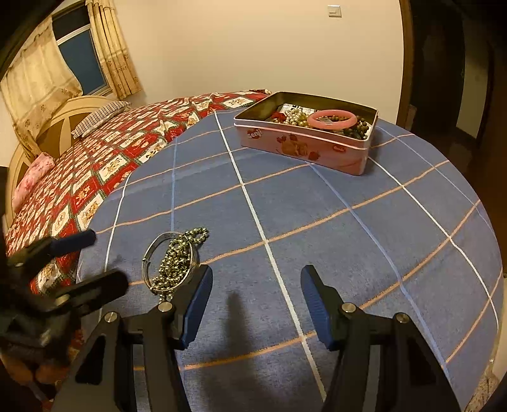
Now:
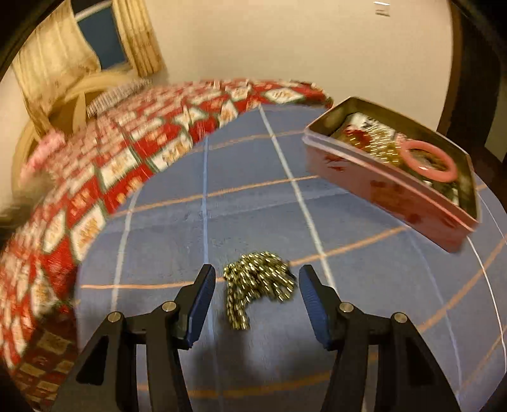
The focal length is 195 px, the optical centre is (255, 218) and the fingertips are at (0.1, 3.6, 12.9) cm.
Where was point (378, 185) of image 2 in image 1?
[282, 140]
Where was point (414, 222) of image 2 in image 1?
[315, 158]
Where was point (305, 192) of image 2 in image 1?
[237, 156]
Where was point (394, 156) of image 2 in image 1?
[305, 123]
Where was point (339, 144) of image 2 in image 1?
[257, 121]
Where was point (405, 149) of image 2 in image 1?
[314, 116]
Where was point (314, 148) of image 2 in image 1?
[239, 127]
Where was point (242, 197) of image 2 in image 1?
[198, 166]
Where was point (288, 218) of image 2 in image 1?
[224, 170]
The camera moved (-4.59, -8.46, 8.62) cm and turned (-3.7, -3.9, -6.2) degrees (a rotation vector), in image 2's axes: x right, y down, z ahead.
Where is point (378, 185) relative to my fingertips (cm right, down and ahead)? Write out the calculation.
Match in image 1: (282, 140)
Lens distortion: too large to triangulate
Depth ≈ 14.7 cm
Right of the camera ≈ 11.0 cm
Down from the camera ≈ -2.9 cm
Offset = (right, down, depth) − fingertips = (11.0, -2.9, 14.7) − (0.1, 3.6, 12.9) = (10.9, -6.5, 1.8) cm
Between the fingers? no
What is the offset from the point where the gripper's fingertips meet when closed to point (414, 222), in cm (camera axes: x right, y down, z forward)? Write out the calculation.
Match in image 1: (315, 158)
Lens distortion: too large to triangulate
Depth ≈ 13.6 cm
Right of the camera ≈ 14.7 cm
Down from the camera ≈ 0.3 cm
Offset = (right, down, depth) − fingertips = (14.7, 0.3, 13.6) − (0.1, 3.6, 12.9) = (14.6, -3.3, 0.7) cm
Between the fingers? no
